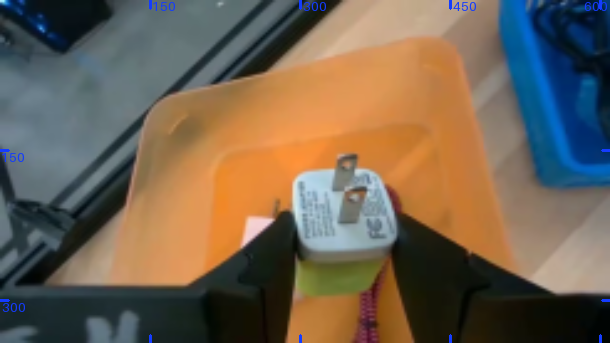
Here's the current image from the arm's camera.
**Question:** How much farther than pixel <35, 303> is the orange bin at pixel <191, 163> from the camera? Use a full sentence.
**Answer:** Relative to the camera, the orange bin at pixel <191, 163> is deeper than pixel <35, 303> by 18.6 cm.

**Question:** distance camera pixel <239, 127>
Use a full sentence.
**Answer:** The estimated depth of pixel <239, 127> from the camera is 21.5 cm.

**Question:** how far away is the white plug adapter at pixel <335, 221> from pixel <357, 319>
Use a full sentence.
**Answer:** Between pixel <357, 319> and the white plug adapter at pixel <335, 221>, the distance is 10.8 cm.

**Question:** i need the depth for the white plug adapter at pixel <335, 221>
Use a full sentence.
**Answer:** The distance from the camera to the white plug adapter at pixel <335, 221> is 9.3 cm.

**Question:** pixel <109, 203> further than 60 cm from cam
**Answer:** No

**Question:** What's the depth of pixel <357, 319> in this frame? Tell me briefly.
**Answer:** The depth at pixel <357, 319> is 17.4 cm.

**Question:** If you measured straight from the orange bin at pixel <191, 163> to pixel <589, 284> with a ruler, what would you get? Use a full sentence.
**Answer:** The Euclidean distance from the orange bin at pixel <191, 163> to pixel <589, 284> measures 24.2 cm.

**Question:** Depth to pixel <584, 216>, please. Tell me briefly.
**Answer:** The picture puts pixel <584, 216> at a depth of 16.2 cm.

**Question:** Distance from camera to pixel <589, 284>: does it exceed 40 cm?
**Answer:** No

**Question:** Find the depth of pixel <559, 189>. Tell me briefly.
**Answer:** The picture puts pixel <559, 189> at a depth of 17.0 cm.

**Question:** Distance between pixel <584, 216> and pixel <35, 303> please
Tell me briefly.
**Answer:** As the crow flies, pixel <584, 216> to pixel <35, 303> is 22.0 cm.

